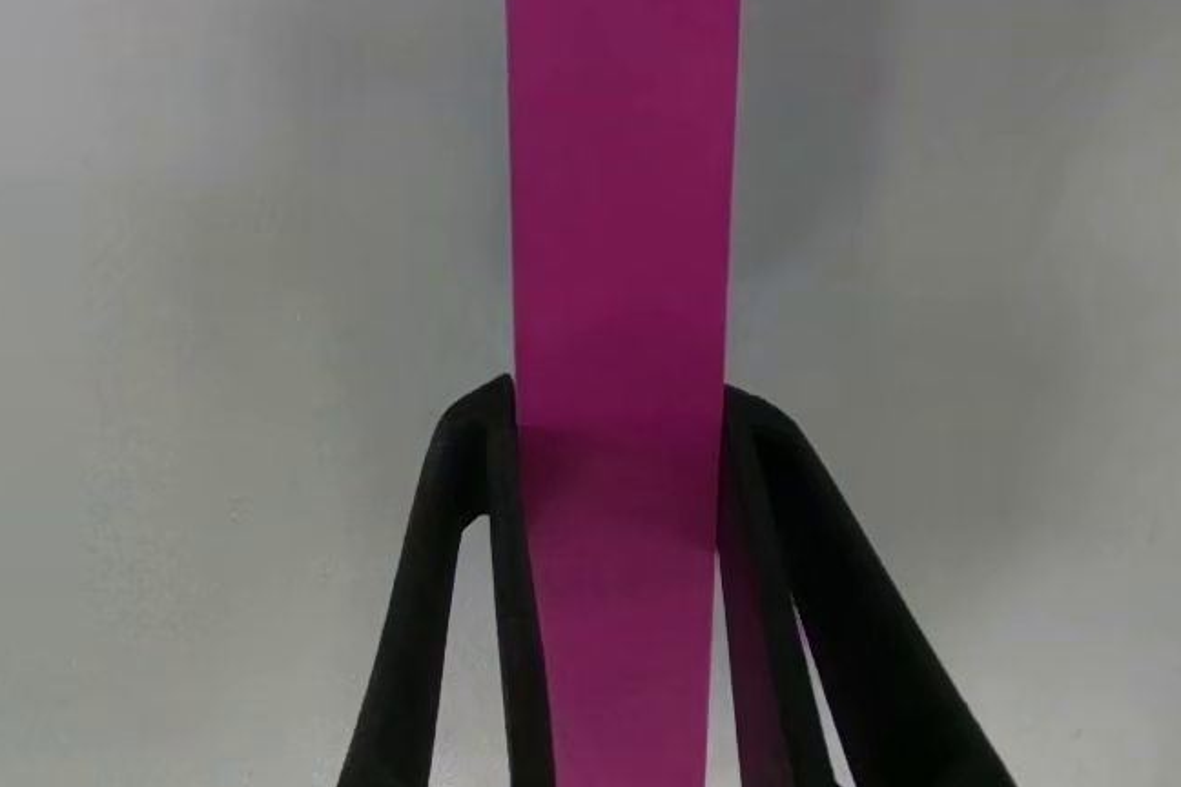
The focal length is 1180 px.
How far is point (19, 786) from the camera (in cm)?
15.8
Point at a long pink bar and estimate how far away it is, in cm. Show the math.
Position in the image: (624, 190)
Edges: (516, 411), (722, 411)
Span in pixels = 722 - 516 = 206 px
True span ≈ 2.0 cm
Distance = focal length · true span / span in pixels = 1180 · 2.0 / 206 = 11.5 cm
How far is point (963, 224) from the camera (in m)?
0.133
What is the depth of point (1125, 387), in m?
0.140
